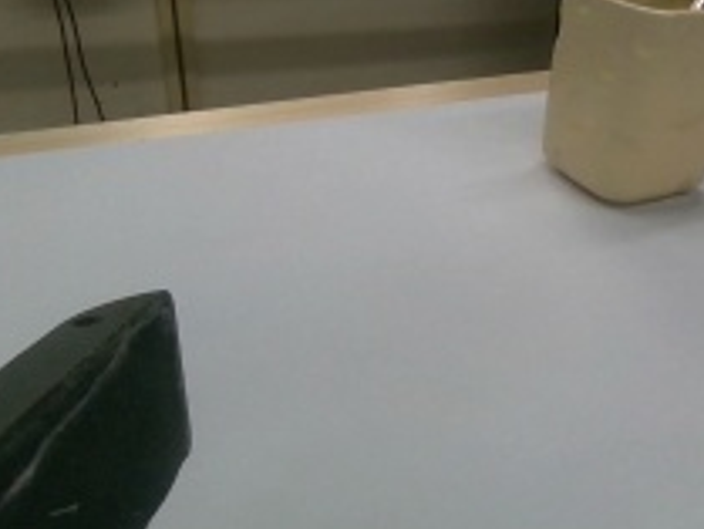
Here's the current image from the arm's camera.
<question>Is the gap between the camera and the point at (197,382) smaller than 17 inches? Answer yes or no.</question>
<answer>yes</answer>
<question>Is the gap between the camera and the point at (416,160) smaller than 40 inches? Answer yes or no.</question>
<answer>yes</answer>
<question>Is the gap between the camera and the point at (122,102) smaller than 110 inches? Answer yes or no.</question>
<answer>yes</answer>
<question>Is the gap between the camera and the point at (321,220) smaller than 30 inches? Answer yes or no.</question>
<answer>yes</answer>
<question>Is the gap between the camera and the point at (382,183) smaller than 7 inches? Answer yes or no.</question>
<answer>no</answer>
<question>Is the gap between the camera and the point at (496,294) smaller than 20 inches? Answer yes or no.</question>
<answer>yes</answer>
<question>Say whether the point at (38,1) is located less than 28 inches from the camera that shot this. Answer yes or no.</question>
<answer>no</answer>
